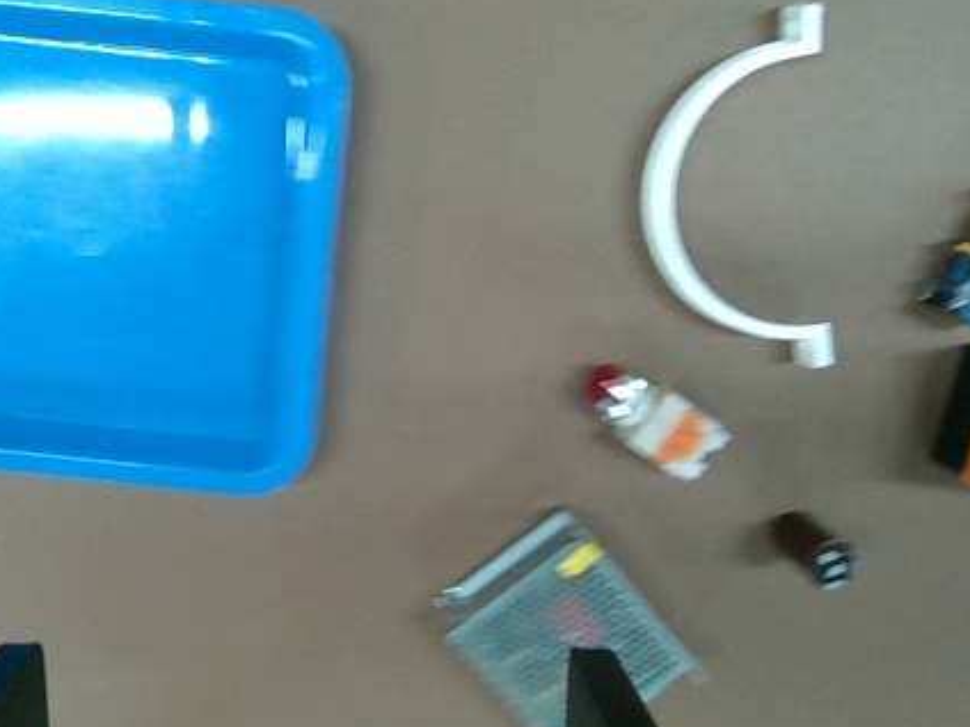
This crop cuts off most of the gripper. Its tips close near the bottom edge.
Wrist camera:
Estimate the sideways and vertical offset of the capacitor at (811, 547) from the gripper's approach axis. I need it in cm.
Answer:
right by 26.5, down by 7.3
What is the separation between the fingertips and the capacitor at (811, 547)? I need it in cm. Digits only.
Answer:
43.1
